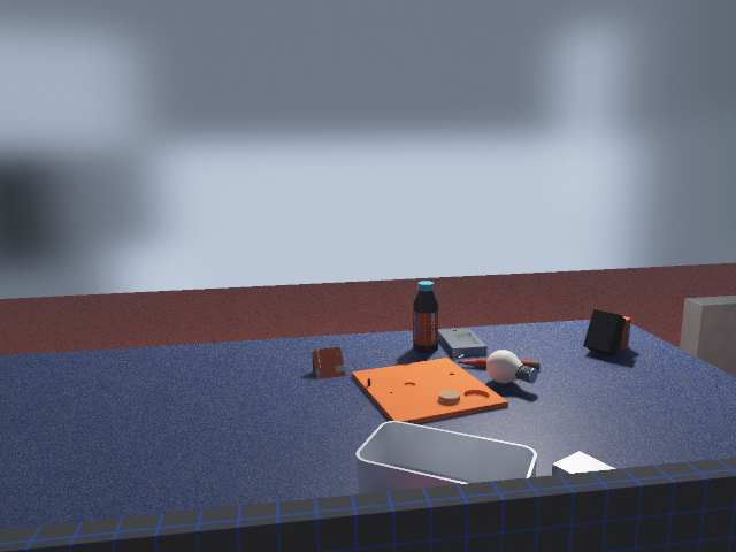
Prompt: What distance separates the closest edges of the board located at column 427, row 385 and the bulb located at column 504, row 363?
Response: 2.0cm

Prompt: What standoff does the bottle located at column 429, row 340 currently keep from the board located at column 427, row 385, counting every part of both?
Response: 5.4cm

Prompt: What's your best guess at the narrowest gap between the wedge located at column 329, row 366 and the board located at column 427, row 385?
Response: 1.1cm

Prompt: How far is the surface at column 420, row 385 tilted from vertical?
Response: 89 deg

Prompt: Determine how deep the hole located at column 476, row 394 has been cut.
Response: 0.7cm

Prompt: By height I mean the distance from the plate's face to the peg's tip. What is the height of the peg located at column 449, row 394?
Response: 0.9cm

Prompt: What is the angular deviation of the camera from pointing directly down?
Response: 77 deg

